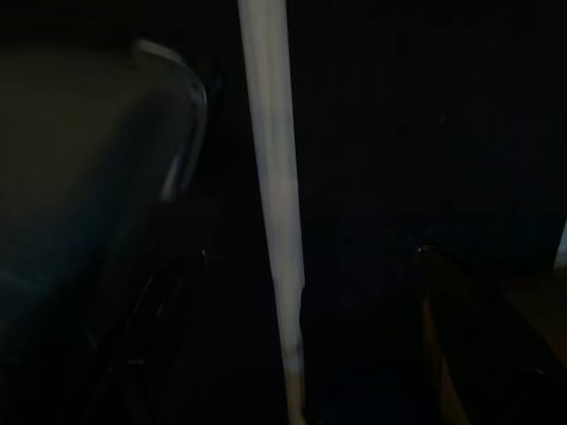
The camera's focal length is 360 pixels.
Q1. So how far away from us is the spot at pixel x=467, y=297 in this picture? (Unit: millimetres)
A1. 80

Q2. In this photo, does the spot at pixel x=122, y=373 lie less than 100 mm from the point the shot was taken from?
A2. Yep.

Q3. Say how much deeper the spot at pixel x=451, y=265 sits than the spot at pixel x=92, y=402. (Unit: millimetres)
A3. 32

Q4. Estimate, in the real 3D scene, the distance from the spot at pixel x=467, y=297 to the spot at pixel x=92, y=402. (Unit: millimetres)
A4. 78

